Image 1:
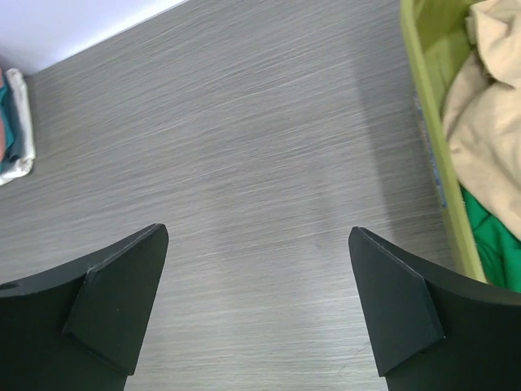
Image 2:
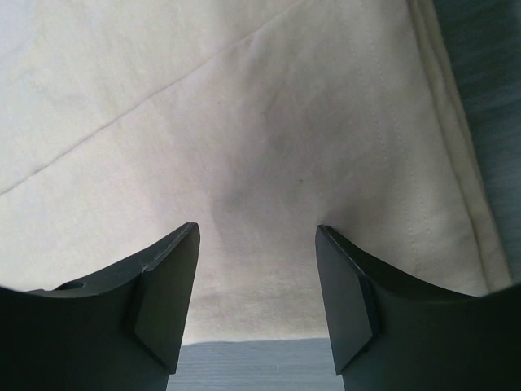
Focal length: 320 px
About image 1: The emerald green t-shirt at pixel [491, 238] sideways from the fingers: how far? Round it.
About 0.22 metres right, I think.

